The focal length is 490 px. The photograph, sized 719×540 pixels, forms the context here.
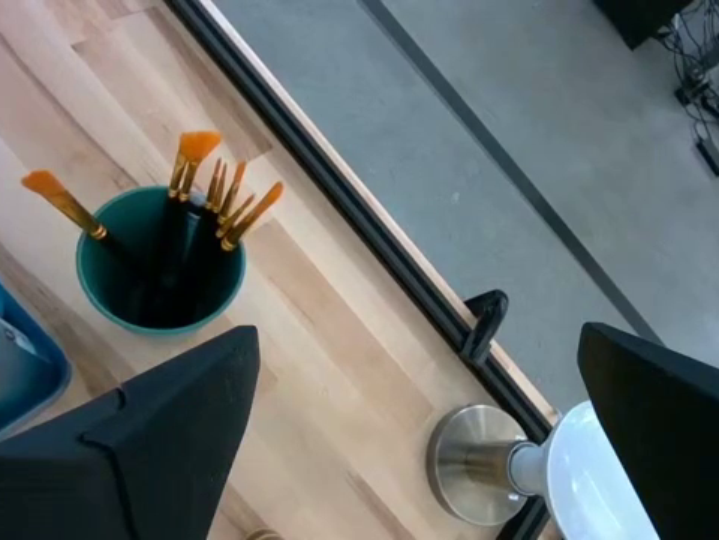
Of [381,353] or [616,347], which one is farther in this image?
[381,353]

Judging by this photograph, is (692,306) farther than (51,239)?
Yes

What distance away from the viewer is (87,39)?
1.410 feet

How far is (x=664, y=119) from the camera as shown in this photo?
220.7 centimetres

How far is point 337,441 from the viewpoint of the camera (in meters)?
0.40

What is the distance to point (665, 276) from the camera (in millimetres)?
1887

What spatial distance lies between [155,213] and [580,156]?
6.426ft

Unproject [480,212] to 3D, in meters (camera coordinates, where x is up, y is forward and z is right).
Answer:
(0.197, 1.644, 0.411)

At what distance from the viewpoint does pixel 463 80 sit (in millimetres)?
1814

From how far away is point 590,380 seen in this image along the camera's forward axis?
10.0 cm

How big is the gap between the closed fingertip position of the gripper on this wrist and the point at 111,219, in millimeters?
231

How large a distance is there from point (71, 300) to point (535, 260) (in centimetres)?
154.3

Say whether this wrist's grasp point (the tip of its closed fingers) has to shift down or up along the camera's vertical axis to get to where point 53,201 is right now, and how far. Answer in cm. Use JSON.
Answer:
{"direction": "up", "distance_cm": 5.0}

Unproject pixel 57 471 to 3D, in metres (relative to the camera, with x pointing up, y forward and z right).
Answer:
(-0.021, 0.052, -0.031)

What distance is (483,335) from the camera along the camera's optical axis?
0.45 meters

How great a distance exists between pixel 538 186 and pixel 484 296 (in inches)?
57.25

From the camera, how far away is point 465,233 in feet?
5.23

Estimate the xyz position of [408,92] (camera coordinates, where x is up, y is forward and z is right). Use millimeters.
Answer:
(621, 1694, 171)

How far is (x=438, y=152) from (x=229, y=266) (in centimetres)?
146.2

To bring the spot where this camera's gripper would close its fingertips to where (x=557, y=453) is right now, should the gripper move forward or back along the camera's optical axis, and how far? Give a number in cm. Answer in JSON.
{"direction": "forward", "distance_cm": 17.1}

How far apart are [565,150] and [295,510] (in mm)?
1874

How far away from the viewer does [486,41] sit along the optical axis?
192.3 cm

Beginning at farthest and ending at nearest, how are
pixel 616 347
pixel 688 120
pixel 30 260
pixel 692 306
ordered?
pixel 688 120 → pixel 692 306 → pixel 30 260 → pixel 616 347

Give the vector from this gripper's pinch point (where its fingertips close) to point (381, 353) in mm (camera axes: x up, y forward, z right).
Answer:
(-56, 329, 3)

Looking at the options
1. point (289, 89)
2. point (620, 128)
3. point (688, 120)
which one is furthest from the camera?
point (688, 120)

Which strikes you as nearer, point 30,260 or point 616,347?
point 616,347

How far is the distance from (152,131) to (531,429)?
0.43m
